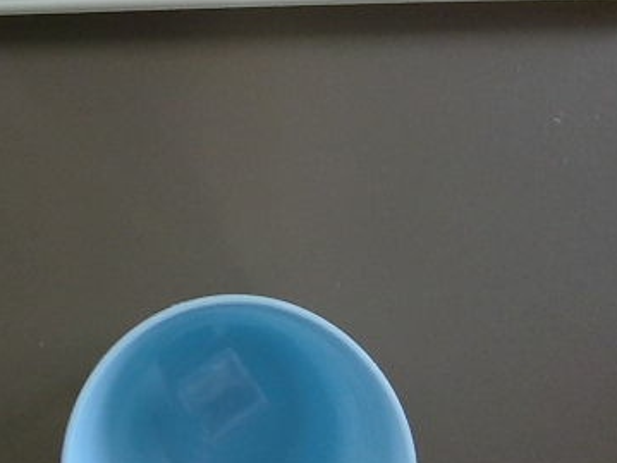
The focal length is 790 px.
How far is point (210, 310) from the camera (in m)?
0.187
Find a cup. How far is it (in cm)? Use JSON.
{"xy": [232, 436], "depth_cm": 24.9}
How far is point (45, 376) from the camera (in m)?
0.255
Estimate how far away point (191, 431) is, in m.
0.249
